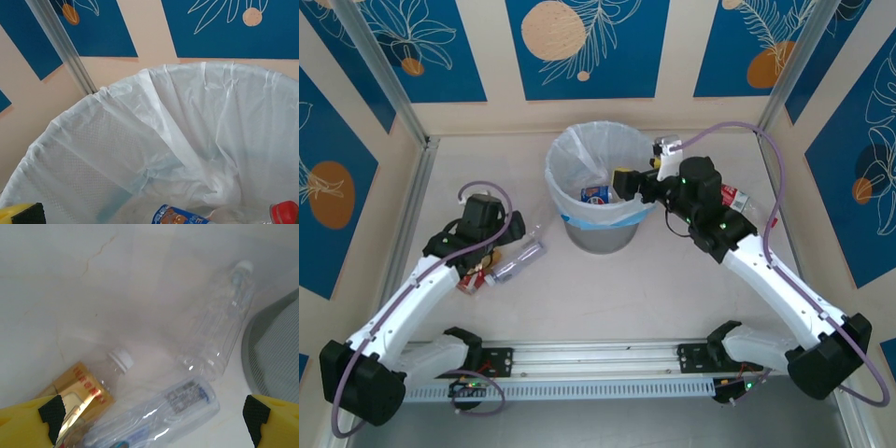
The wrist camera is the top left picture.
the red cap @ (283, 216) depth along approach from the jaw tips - 11 cm
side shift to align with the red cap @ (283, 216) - right 11 cm
